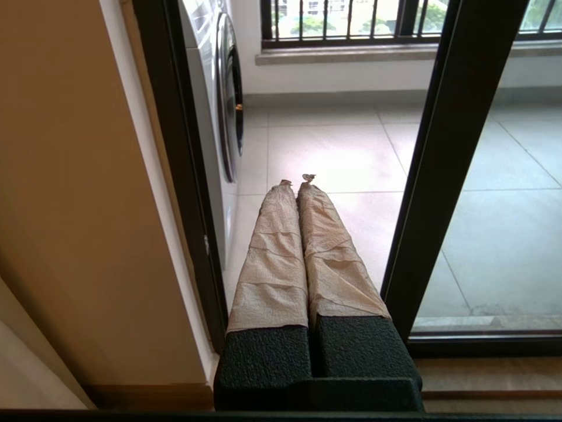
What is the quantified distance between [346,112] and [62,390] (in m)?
1.852

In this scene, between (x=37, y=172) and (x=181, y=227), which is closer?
(x=37, y=172)

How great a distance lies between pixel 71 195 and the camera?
1.672ft

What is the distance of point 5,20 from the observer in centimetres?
37.0

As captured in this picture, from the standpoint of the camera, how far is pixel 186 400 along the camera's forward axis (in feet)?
2.971

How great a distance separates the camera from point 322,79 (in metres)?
2.156

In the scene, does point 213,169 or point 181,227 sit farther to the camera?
point 213,169

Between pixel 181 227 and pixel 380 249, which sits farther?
pixel 380 249

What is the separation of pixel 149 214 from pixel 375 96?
6.398 ft

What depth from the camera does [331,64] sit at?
2107mm

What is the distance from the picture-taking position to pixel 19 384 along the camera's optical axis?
60.8 centimetres

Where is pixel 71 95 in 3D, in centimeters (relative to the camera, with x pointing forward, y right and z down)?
(42.2, -23.8, -13.0)

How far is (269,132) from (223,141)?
1016 mm

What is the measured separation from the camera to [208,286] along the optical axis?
77.8 centimetres

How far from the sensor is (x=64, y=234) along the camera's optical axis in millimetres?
554

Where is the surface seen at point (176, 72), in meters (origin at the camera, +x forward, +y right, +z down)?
(0.501, -0.138, -0.182)

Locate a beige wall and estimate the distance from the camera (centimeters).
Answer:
[33,176], 48.8 centimeters

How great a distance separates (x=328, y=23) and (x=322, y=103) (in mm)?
416
